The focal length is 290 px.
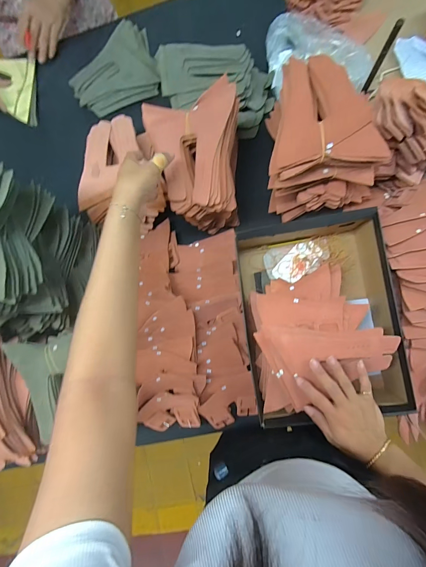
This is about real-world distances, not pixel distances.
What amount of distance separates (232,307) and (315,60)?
1.421 feet

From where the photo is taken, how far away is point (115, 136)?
568 millimetres

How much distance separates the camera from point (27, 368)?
479 mm

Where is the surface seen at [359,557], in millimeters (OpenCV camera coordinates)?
(102, 191, 199)

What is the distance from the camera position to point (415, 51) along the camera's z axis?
0.614 meters

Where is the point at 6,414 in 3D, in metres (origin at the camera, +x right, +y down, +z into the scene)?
(-0.353, 0.223, 0.489)

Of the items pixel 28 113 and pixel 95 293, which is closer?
pixel 95 293

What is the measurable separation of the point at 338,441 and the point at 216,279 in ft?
1.076

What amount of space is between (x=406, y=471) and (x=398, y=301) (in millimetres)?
263

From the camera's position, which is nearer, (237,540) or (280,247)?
(237,540)

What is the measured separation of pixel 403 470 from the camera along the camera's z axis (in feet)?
1.266

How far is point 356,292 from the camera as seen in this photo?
57.9 centimetres

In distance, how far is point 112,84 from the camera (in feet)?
2.173

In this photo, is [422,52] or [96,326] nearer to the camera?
[96,326]

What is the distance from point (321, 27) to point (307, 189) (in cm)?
39.0

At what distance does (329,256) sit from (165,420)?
47.1 centimetres

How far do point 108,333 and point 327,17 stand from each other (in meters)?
0.796

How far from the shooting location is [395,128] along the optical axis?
47.4 cm

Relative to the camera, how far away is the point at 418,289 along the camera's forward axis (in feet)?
1.609

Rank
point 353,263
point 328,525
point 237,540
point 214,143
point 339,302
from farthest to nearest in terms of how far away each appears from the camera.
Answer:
point 353,263 > point 339,302 > point 214,143 > point 328,525 > point 237,540

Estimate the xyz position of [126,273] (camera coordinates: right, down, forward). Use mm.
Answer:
(-104, -12, 345)

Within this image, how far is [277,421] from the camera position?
0.492 meters

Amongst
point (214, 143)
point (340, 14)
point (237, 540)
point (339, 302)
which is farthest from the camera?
point (340, 14)
